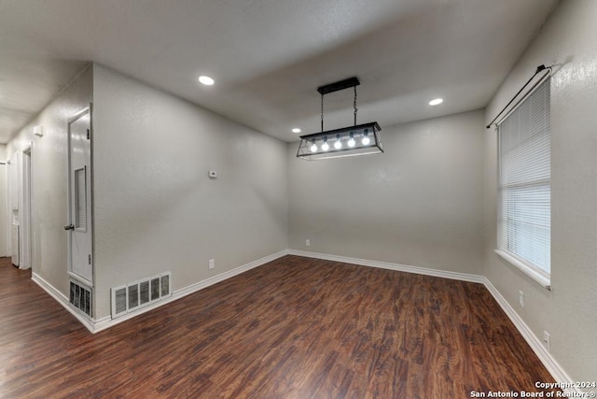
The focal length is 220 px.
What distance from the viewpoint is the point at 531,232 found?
2.20 metres

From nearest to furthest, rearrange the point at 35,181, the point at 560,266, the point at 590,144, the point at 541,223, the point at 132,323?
the point at 590,144, the point at 560,266, the point at 541,223, the point at 132,323, the point at 35,181

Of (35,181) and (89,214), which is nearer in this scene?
(89,214)

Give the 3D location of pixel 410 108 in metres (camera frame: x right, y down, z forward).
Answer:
(1.74, -1.40, 3.47)

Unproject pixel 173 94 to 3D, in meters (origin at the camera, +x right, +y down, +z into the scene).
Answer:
(-1.67, -1.40, 3.00)

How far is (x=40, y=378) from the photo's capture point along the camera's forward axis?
1.67 metres

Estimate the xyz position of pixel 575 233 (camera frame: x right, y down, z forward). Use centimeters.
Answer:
(184, 22, 149)

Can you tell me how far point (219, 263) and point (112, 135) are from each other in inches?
88.9

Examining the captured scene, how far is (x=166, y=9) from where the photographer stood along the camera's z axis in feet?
5.43

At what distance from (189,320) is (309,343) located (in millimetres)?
1377

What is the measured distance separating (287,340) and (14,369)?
2166 millimetres

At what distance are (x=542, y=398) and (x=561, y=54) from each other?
242cm

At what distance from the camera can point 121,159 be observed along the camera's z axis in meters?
2.48

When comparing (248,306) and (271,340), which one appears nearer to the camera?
(271,340)

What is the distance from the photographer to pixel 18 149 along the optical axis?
4.30 m

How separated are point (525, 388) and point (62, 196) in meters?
4.95

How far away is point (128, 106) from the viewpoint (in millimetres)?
2547

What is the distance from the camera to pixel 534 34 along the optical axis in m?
1.91

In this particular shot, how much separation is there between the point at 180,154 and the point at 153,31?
152cm

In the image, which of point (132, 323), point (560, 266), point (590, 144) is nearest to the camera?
point (590, 144)

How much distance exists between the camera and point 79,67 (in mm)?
2361

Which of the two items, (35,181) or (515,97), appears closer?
(515,97)

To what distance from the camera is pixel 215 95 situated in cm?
304
